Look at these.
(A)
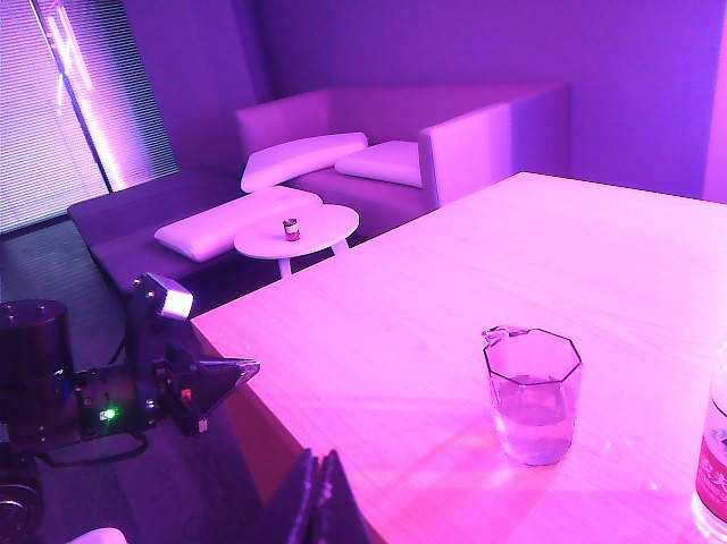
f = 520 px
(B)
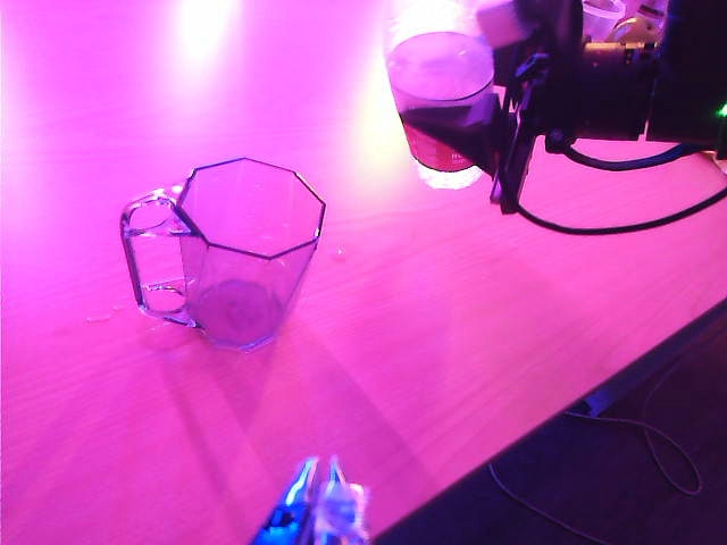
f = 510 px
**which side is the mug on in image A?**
right

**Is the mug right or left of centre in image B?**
left

